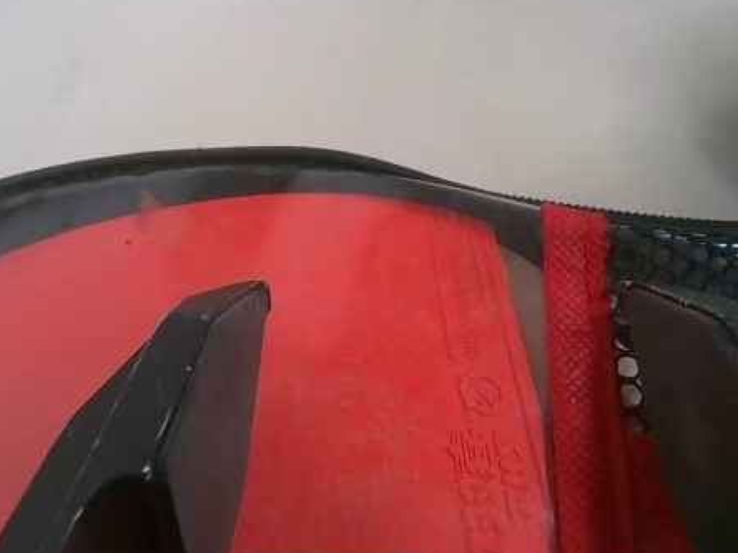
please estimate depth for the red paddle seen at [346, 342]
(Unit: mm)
approx. 125 mm
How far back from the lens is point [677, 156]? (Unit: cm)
approx. 16.9 cm
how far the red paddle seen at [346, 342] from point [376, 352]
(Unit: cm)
approx. 0.6 cm
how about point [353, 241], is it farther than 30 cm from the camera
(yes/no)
no
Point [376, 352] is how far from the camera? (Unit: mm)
approx. 122 mm
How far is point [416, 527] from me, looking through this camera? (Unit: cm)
approx. 10.2 cm
